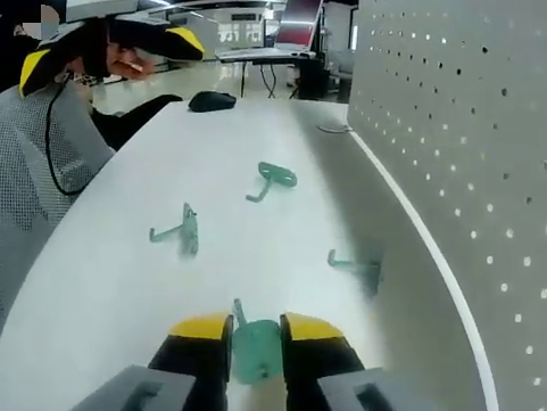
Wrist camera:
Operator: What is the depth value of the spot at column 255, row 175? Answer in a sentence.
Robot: The distance between the lens and the spot at column 255, row 175 is 26.9 centimetres.
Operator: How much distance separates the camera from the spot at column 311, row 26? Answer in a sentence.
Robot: Looking through the camera, the spot at column 311, row 26 is about 53.1 centimetres away.
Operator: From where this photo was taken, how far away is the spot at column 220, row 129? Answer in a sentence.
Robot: The scene depth at the spot at column 220, row 129 is 37.6 centimetres.
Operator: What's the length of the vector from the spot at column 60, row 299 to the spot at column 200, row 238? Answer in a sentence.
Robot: The vector from the spot at column 60, row 299 to the spot at column 200, row 238 has a length of 13.3 centimetres.
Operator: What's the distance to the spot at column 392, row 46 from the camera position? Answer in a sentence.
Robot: The range from the camera to the spot at column 392, row 46 is 21.7 centimetres.
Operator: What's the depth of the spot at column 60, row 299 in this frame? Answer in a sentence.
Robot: The spot at column 60, row 299 sits 12.1 centimetres from the camera.
